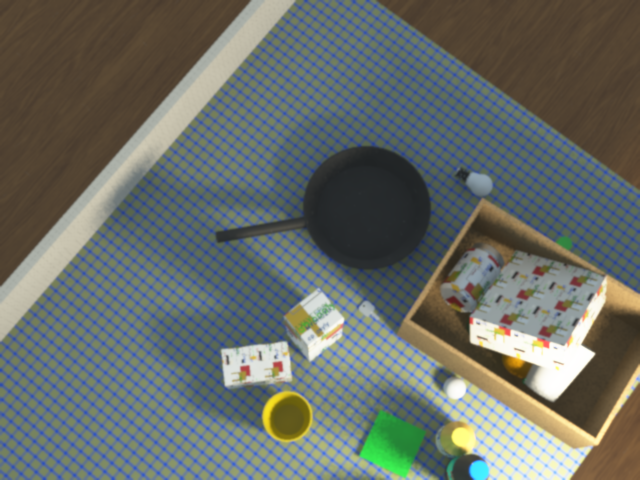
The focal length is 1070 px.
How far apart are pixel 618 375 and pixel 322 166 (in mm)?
662

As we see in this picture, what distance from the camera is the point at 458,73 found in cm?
210.1

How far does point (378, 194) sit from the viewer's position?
2039 millimetres

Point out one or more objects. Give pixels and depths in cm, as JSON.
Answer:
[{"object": "box", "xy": [256, 365], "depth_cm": 189.4}, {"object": "cup", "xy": [287, 416], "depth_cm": 194.2}]

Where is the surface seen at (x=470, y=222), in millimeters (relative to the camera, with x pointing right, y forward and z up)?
(262, 1855, 30)

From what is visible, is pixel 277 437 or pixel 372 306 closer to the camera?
pixel 277 437

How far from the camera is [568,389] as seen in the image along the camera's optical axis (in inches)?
76.94

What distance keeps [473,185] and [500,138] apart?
0.411ft

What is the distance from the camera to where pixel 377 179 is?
204.6 cm

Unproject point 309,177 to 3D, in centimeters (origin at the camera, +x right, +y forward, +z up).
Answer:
(-2.0, 205.2, 12.0)

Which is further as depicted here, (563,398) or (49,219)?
(49,219)

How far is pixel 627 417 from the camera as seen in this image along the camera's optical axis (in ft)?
8.86

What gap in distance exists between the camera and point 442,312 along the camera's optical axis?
1987 mm

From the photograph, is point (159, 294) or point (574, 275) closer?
point (574, 275)

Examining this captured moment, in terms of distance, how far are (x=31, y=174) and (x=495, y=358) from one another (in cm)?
146.0

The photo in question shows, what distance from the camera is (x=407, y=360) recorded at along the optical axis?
1.97 m

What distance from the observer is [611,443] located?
268.5cm

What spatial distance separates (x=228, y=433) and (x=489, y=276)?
0.55 m
